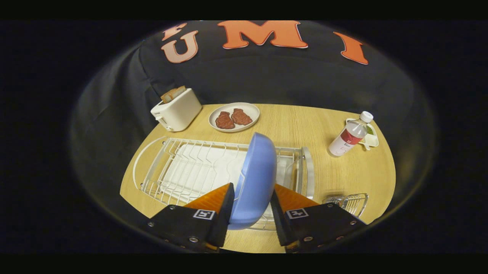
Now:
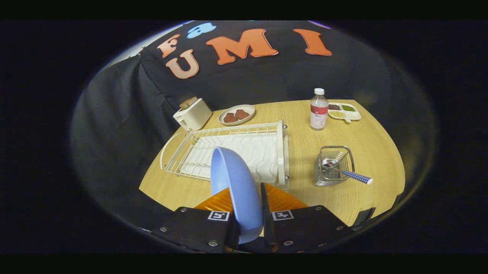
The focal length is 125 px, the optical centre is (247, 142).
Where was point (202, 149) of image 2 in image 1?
[186, 164]
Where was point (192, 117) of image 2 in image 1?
[174, 113]
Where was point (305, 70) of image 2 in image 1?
[331, 74]
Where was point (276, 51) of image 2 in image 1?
[306, 45]
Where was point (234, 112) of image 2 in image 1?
[230, 112]
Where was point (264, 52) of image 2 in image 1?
[289, 43]
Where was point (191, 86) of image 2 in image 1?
[183, 71]
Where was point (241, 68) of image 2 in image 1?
[252, 56]
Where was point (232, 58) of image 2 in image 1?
[244, 43]
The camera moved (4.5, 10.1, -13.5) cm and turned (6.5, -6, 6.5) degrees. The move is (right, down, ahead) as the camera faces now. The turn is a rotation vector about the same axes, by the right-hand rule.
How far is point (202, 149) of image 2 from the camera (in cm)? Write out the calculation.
Match in image 1: (186, 164)
Lens distortion: too large to triangulate
Depth by eye: about 49.8 cm
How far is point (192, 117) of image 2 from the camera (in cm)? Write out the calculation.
Match in image 1: (174, 113)
Lens distortion: too large to triangulate
Depth by eye: about 56.0 cm
